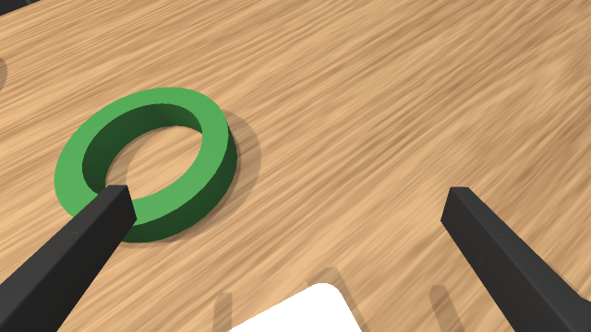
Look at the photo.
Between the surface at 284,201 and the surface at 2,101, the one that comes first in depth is the surface at 284,201.
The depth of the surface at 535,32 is 10 in.
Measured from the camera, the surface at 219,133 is 8 in away.
